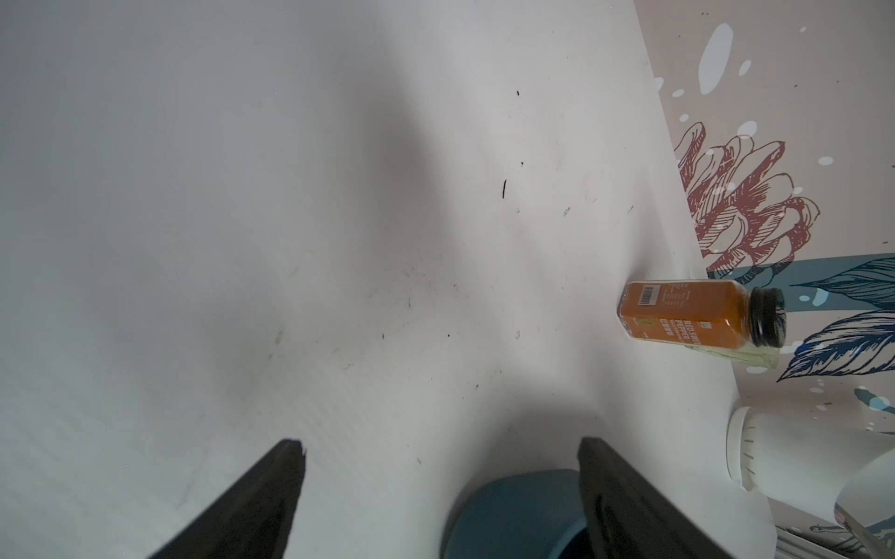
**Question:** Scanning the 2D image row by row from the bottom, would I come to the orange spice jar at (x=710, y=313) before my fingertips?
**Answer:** No.

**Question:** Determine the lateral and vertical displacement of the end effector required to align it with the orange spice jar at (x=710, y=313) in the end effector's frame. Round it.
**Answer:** 21 centimeters to the right, then 5 centimeters down.

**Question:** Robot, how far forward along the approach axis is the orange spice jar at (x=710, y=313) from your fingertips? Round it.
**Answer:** ~15 centimeters.

